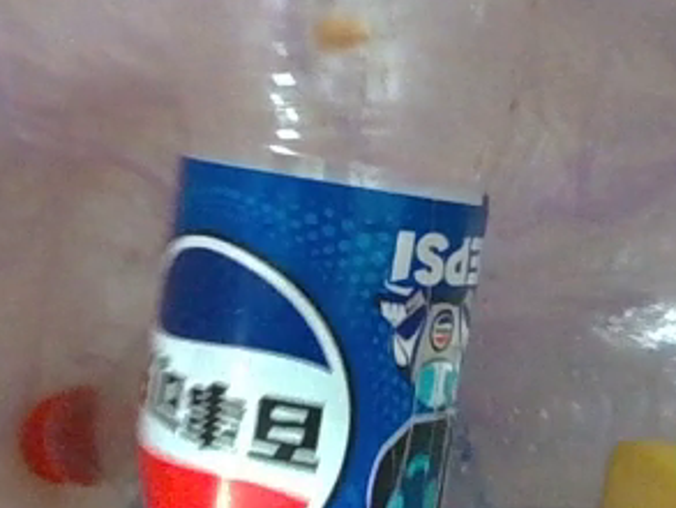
lens-to-Pepsi bottle at (308, 428) distance ... 13.8 cm
the Pepsi bottle at (308, 428)–the spot at pixel (402, 257) distance ... 2.9 cm
camera-to-spot at pixel (245, 319) distance ... 13.8 cm
the spot at pixel (402, 257) camera range ... 13.8 cm
